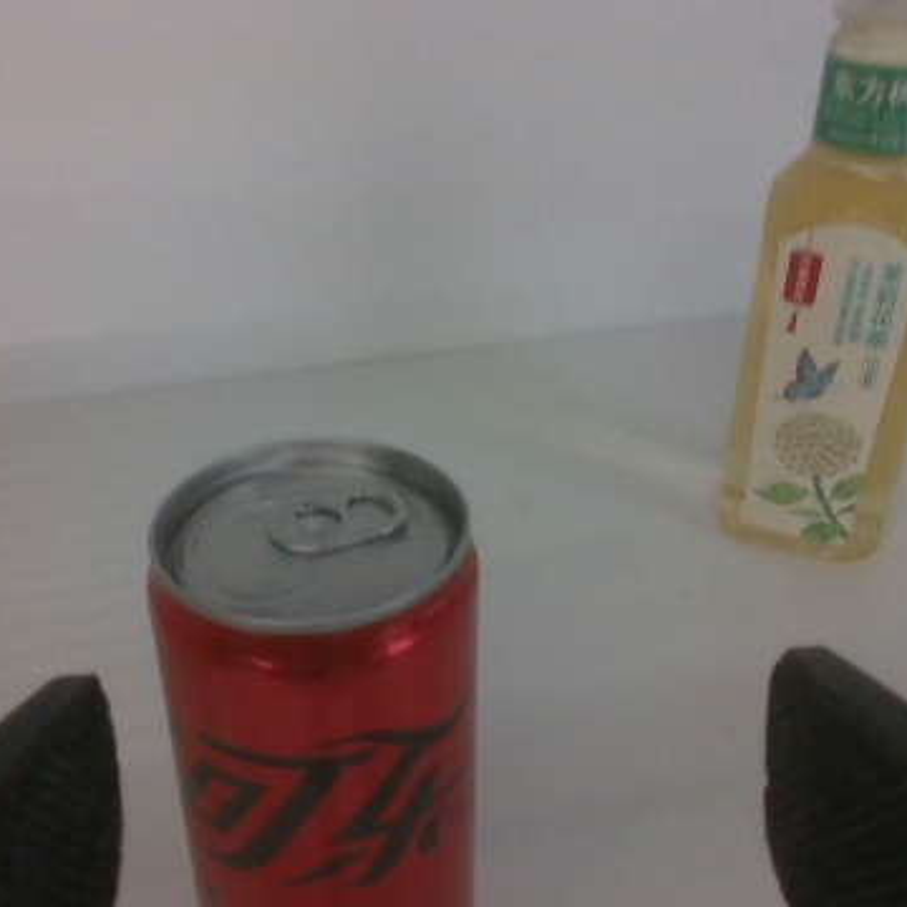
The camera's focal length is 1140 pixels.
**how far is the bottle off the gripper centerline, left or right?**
Roughly 0.138 m right for the bottle.

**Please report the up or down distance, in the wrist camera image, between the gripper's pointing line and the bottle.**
0.016 m up relative to the gripper axis.

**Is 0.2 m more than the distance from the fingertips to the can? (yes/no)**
Yes.

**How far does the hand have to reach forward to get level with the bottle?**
Roughly 0.262 m ahead of the tips.

